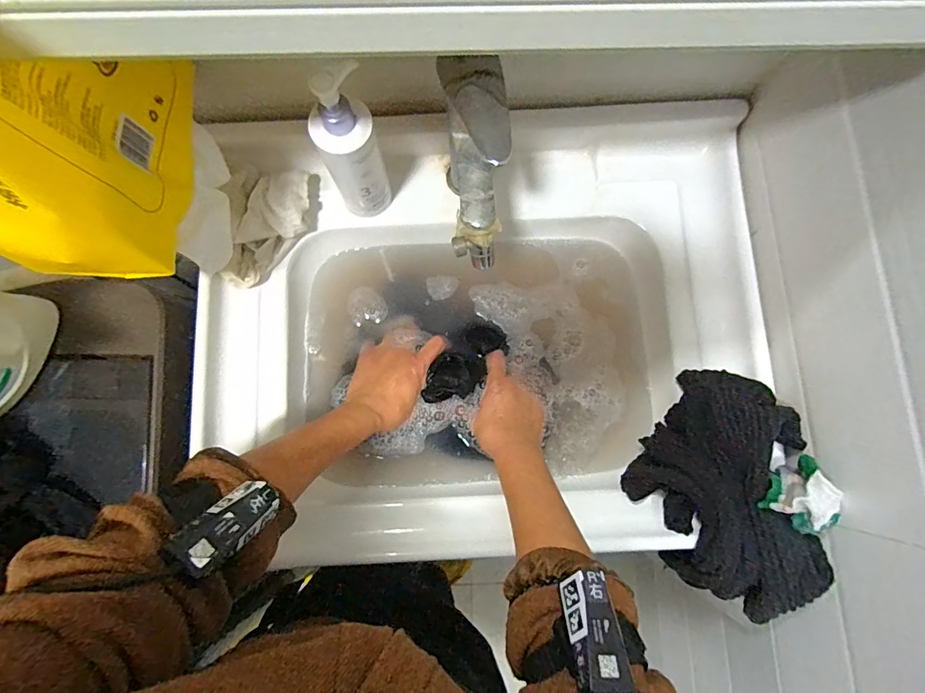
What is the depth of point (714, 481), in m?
0.397
